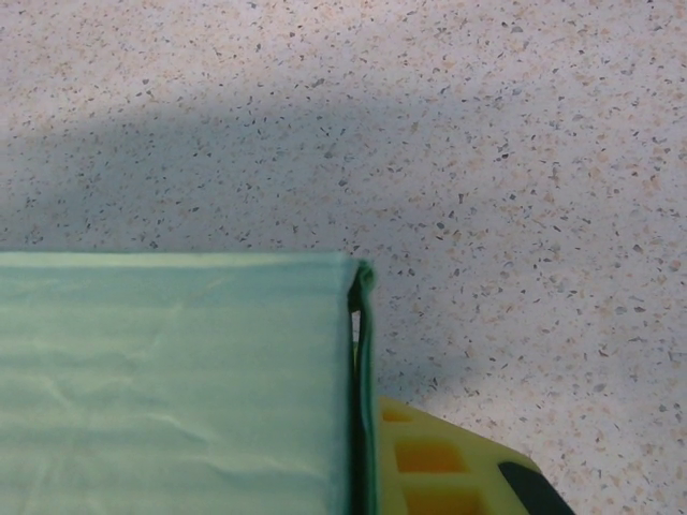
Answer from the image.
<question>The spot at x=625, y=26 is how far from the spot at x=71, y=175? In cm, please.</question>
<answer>29.8</answer>
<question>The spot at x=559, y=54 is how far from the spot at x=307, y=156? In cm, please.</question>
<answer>12.9</answer>
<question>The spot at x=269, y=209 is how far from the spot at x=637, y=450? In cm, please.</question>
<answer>17.8</answer>
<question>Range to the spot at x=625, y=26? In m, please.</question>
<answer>0.193</answer>
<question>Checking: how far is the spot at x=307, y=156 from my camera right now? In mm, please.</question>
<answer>210</answer>
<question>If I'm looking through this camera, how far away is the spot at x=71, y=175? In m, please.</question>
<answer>0.241</answer>
